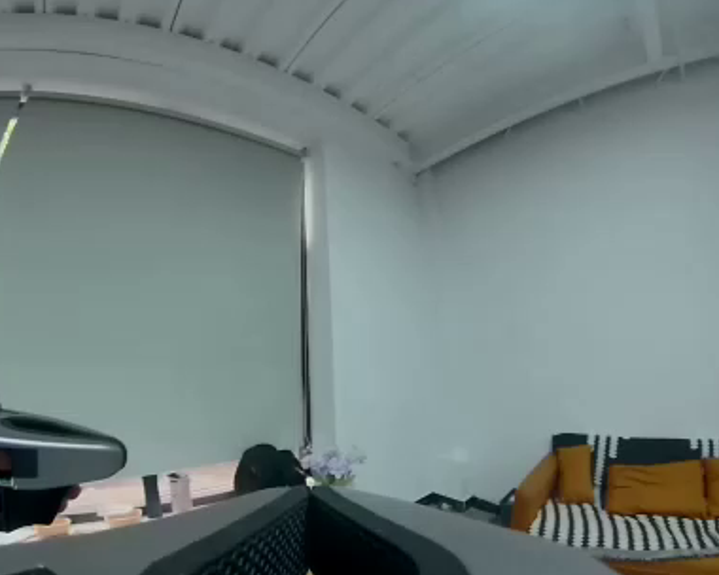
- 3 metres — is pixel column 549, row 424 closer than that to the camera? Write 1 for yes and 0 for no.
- 1
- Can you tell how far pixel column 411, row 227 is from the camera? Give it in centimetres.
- 225.0 centimetres
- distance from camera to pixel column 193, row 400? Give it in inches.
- 45.1 inches
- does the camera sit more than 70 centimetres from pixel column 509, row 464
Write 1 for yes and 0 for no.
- 1
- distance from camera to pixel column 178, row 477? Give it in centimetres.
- 87.9 centimetres
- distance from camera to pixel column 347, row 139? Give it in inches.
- 78.3 inches
